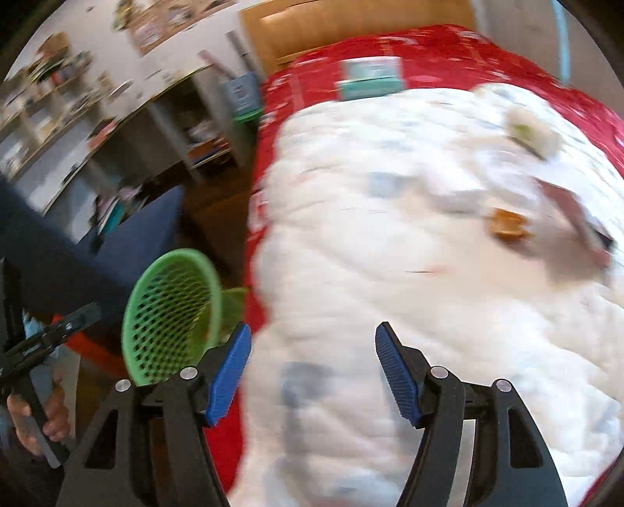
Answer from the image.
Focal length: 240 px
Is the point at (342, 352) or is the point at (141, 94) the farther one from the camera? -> the point at (141, 94)
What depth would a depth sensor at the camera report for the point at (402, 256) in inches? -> ~6.8 inches
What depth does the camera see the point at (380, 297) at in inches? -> ~6.3 inches
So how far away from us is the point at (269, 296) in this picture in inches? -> ~8.5 inches
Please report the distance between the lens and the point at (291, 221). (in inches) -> ~9.3 inches
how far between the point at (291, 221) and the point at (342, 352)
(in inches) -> ~5.5 inches
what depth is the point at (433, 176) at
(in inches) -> ~7.8 inches
